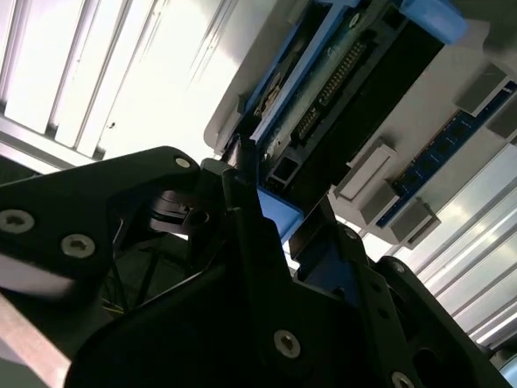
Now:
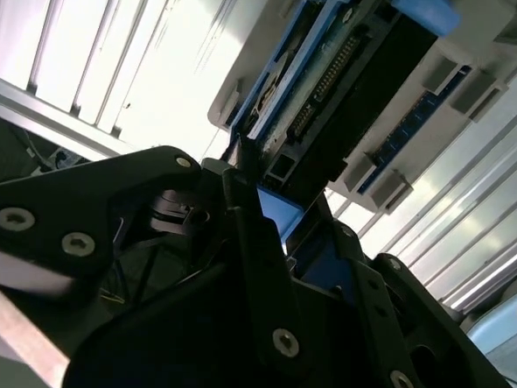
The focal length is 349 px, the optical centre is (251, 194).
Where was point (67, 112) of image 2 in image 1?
[42, 134]
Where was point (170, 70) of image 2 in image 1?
[159, 85]
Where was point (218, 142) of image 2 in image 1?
hidden
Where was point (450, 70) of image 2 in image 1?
[493, 88]
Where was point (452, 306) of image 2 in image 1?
[479, 340]
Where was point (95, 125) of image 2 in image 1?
[75, 148]
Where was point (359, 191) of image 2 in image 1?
[378, 224]
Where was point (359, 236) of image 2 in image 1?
hidden
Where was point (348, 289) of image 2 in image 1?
on the gripper
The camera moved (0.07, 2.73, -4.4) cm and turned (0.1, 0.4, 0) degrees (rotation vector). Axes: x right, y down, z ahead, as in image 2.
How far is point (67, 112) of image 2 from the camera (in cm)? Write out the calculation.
In image 1: (42, 134)
Lens distortion: small
With the camera's turn undone = (42, 134) rotated by (-0.1, -0.4, 0) degrees = (39, 134)
Shift in x = 39 - 67 = -28 px
Pixels from centre = 39 - 251 = -212 px
Depth = (focal length × move right - pixels from centre × move ahead) / shift = (349 × 0.07 - (-212) × (-4.4)) / (-28) = (24.43 - 932.8) / (-28) = -908.37 / (-28) = 32.4 cm
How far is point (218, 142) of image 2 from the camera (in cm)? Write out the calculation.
In image 1: hidden, so can't triangulate
Depth by eye ≈ 33.7 cm
